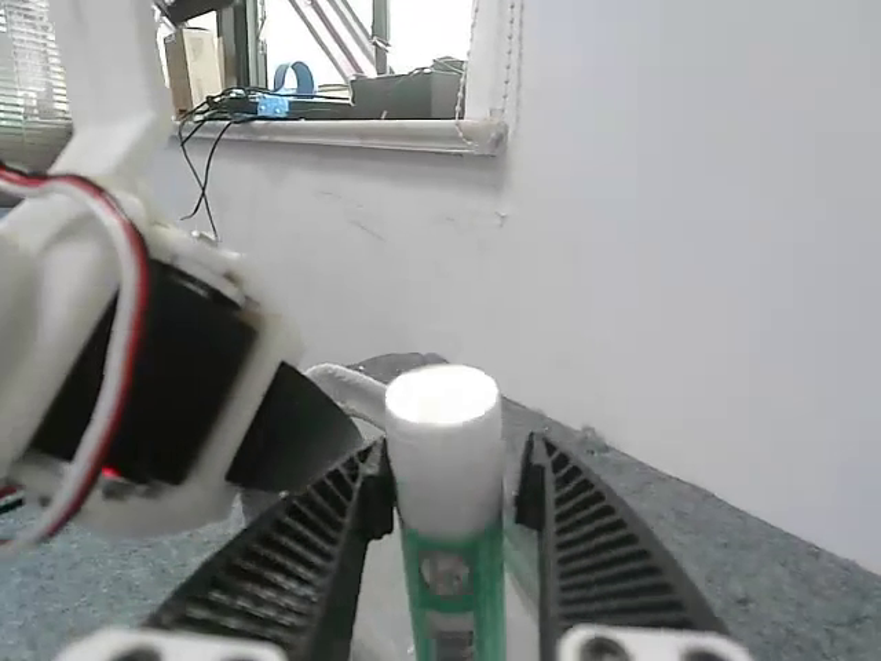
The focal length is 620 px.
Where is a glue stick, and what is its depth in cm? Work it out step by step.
Pixel: (442, 406)
Edges: (399, 518), (501, 510)
Size in the image = √((501 - 399)² + (518 - 510)²) = 102 px
Real size ≈ 2.0 cm
Depth = focal length × real size / size in the image = 620 × 2.0 / 102 = 12.2 cm
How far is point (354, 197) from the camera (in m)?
0.91
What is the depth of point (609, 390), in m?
0.58
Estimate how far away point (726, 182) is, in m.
0.47
